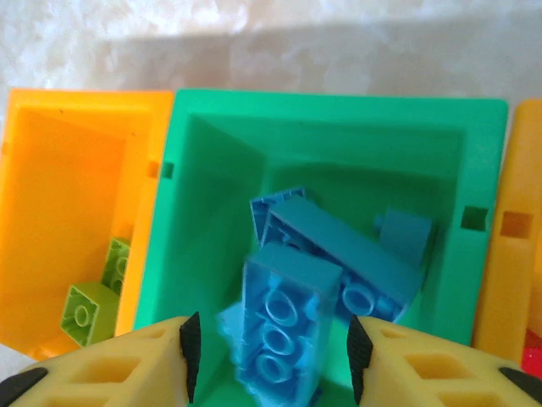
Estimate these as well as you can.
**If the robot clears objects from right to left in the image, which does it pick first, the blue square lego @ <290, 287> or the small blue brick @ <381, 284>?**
The small blue brick.

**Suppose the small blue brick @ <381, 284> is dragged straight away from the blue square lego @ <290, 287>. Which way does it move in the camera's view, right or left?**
Right.

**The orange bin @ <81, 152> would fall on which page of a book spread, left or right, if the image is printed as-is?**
Left.

